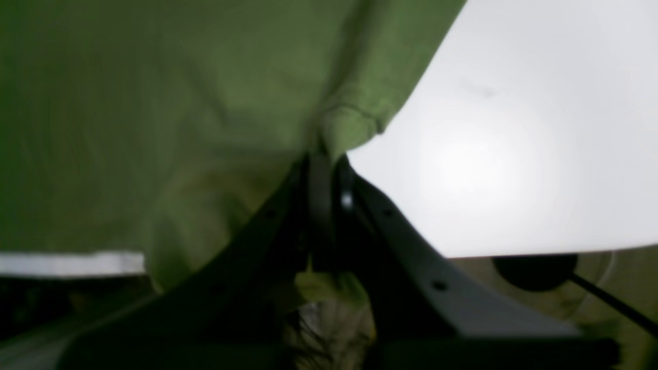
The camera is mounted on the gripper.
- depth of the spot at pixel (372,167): 17.5 cm
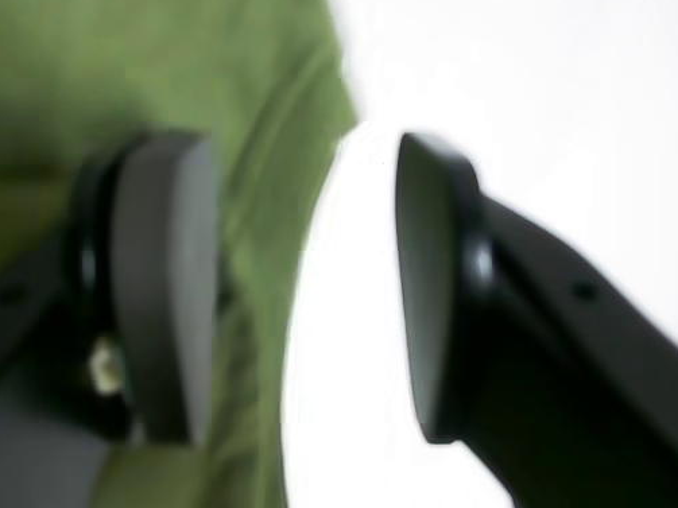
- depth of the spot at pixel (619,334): 7.4 cm
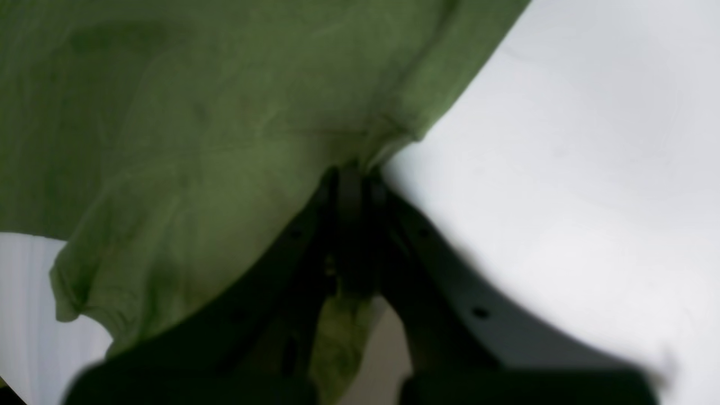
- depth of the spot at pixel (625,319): 10.6 cm
